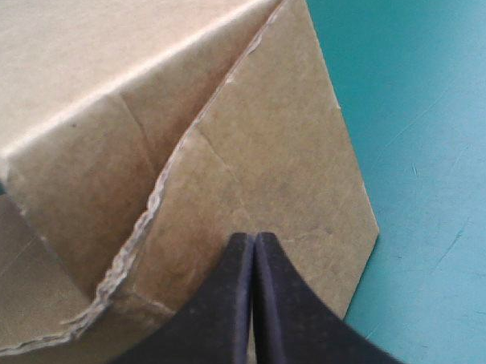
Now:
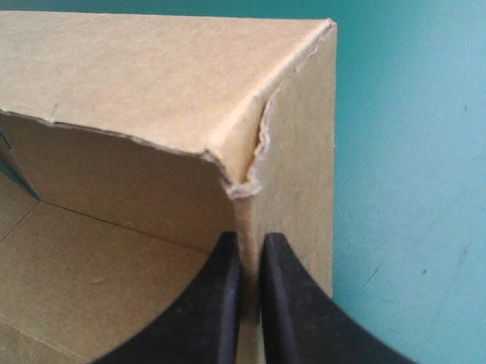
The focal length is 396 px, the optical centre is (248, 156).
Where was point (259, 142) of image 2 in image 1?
moved
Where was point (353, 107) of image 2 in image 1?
[404, 52]
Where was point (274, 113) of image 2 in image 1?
moved
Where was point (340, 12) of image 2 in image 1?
out of view
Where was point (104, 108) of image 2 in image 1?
out of view
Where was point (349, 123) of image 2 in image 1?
[401, 68]
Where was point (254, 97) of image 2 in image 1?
moved
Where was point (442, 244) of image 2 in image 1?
out of view
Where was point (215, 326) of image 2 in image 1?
on the gripper
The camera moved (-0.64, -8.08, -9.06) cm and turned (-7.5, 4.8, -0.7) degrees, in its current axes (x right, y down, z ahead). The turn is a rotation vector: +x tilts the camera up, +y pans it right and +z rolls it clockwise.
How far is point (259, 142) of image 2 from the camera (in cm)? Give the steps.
In image 1: it moved, so can't triangulate
Estimated depth: about 10.0 cm
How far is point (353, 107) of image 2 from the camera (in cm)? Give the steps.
In image 1: (404, 52)
Lens distortion: small
Corrected for the turn = (404, 52) rotated by (7.5, -4.8, 0.7) degrees = (374, 0)
Shift in y = 0 - 107 = -107 px
Pixels from centre = 0 - 156 = -156 px
Depth = (focal length * move down - pixels from centre * move ahead) / shift = (396 * (-8.08) - (-156) * (-9.06)) / (-107) = (-3199.68 - 1413.36) / (-107) = -4613.04 / (-107) = 43.1 cm
